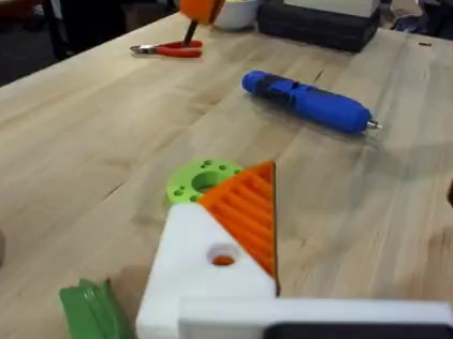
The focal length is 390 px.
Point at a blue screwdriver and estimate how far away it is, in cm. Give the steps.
Pixel: (307, 101)
Edge pixels: (241, 80), (376, 125)
Span in pixels = sqrt((376 - 241)**2 + (125 - 80)**2) = 142 px
True span ~ 21.5 cm
Depth = focal length * true span / span in pixels = 390 * 21.5 / 142 = 59.0 cm
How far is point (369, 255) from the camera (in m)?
0.368
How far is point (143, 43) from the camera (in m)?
0.779
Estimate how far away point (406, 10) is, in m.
1.238
